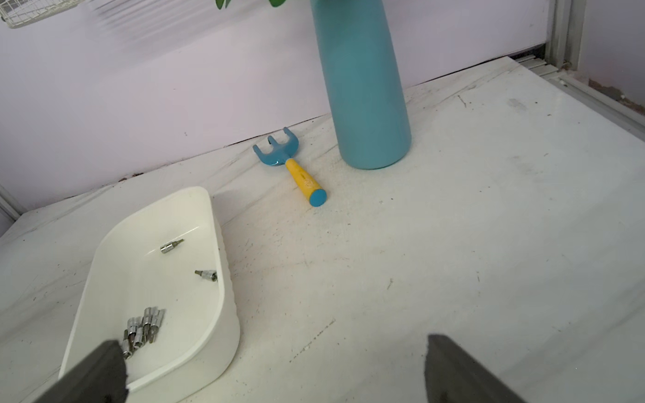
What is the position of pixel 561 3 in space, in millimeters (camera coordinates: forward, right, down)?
(502, 346, -273)

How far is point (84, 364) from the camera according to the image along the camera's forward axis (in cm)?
7.5

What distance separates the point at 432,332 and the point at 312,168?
0.27 m

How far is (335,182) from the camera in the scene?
44.8cm

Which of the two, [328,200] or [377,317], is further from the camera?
[328,200]

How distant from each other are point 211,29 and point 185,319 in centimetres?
41.9

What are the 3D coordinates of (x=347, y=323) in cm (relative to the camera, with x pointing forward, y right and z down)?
(30.4, 2.0, 10.4)

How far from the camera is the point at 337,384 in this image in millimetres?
269

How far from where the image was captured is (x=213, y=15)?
47.0cm

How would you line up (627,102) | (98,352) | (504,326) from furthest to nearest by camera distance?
(627,102) > (504,326) > (98,352)

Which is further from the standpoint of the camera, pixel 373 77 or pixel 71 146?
pixel 71 146

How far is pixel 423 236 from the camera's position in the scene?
0.35 meters

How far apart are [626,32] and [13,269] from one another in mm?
1032

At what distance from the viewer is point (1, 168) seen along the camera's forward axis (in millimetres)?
617

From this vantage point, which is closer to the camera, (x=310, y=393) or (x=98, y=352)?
(x=98, y=352)

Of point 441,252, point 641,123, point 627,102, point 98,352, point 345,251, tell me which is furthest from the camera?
point 627,102

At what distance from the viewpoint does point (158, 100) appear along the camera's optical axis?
546 mm

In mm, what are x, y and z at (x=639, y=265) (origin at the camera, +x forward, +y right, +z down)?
(286, 237, 43)

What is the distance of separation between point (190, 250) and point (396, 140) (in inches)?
12.24

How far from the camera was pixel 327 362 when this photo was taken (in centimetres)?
28.3

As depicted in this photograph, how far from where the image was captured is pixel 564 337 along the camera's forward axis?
10.31 inches

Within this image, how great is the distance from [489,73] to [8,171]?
101.7 cm

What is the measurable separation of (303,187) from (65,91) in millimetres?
519
